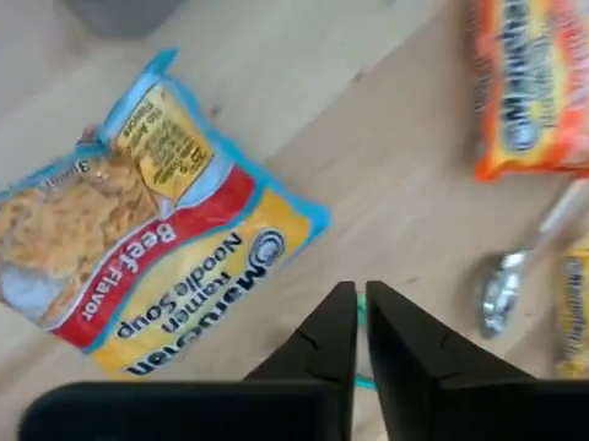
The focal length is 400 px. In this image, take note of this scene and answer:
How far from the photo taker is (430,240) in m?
0.257

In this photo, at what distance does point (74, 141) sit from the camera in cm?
19.5

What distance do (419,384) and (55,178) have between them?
0.160 meters

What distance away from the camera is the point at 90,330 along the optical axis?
0.171 m

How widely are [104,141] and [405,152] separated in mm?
165

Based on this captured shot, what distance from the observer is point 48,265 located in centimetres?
16.2

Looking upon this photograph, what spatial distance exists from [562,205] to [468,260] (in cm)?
8.9

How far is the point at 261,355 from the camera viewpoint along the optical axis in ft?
0.774

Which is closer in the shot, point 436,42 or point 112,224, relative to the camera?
point 112,224

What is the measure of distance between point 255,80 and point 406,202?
0.383ft

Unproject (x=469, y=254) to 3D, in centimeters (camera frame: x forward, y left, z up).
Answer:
(26.8, -12.2, -2.3)

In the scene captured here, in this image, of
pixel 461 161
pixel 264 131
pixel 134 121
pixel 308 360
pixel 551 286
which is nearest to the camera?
pixel 308 360

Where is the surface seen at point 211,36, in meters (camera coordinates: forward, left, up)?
(0.205, 0.042, 0.093)

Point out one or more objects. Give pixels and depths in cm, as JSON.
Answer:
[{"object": "beef ramen packet", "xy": [122, 265], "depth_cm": 17.1}]

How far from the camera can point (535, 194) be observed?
0.277 metres

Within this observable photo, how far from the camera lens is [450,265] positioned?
26.5 cm

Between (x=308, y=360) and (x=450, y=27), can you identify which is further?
(x=450, y=27)

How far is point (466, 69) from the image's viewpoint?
0.809ft
